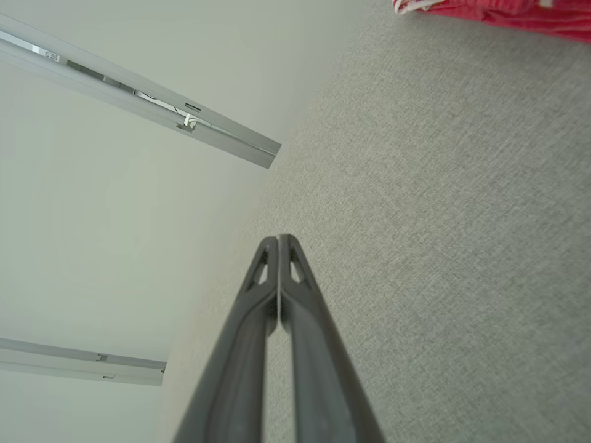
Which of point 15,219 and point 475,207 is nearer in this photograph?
point 475,207

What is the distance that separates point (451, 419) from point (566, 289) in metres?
0.07

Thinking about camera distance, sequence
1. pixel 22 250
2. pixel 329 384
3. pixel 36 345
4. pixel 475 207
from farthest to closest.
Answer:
pixel 36 345 > pixel 22 250 > pixel 475 207 > pixel 329 384

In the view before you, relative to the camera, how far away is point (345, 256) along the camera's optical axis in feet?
0.74

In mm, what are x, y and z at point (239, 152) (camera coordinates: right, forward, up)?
(-140, 742, 172)

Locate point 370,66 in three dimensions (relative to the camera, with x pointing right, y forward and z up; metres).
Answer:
(0.068, 0.282, 0.142)

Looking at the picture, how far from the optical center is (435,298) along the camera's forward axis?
0.535 feet

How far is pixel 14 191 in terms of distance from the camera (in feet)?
2.19

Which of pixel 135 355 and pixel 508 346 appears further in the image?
pixel 135 355

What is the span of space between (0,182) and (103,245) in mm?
283

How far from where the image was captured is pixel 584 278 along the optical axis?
0.391ft

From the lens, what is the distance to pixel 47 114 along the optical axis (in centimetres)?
59.3

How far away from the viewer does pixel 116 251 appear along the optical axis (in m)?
0.84

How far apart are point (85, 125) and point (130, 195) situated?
195 mm

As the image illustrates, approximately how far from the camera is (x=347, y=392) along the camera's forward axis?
55 mm

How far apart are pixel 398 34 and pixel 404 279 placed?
8.16 inches

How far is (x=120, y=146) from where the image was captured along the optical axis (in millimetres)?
670

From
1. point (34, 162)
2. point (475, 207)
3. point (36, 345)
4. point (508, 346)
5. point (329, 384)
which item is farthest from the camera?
point (36, 345)

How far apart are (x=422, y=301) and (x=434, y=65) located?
0.16 m

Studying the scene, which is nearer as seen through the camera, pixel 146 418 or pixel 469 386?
pixel 469 386

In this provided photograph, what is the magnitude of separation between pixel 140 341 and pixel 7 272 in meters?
0.50

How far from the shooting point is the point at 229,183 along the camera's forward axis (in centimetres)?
78.7

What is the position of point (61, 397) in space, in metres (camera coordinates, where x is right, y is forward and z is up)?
(-0.839, 0.994, -0.636)
